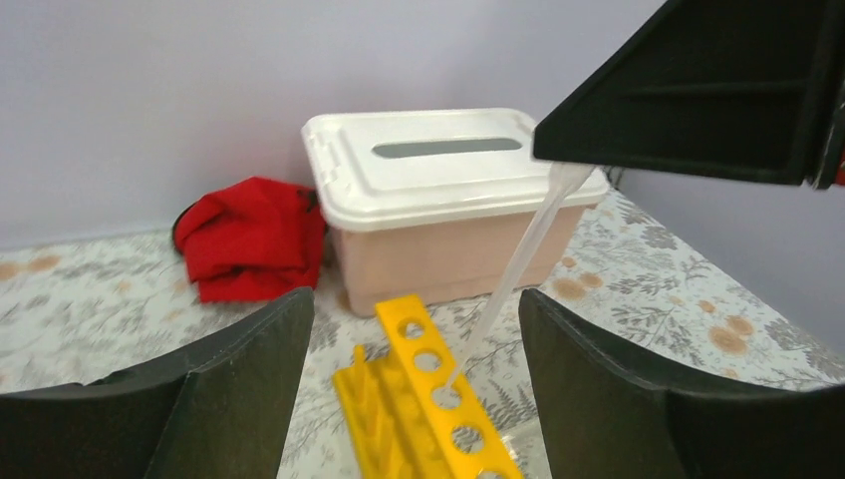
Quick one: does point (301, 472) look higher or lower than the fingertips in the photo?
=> lower
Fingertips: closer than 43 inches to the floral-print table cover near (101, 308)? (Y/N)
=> Y
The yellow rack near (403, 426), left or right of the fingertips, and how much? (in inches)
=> left by 0.6 inches
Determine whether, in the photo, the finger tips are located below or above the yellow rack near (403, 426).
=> above
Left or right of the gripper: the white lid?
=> left
